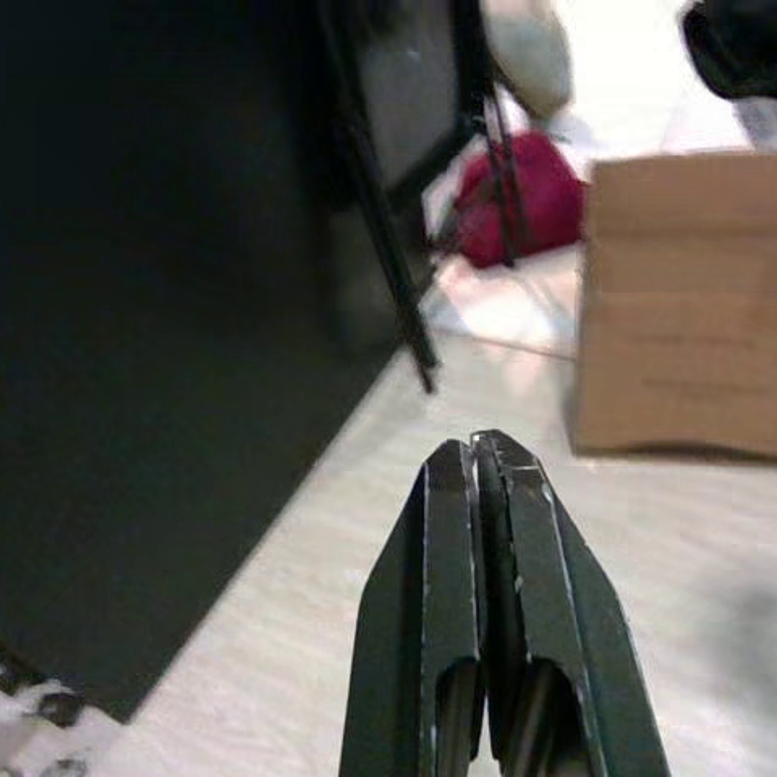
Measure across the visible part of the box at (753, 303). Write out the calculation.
Real size ≈ 40.9 cm
Edges: (753, 152), (753, 455)
Size in the image = 455 - 152 = 303 px
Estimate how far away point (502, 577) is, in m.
0.076
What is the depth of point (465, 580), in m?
0.074
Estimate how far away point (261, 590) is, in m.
0.935
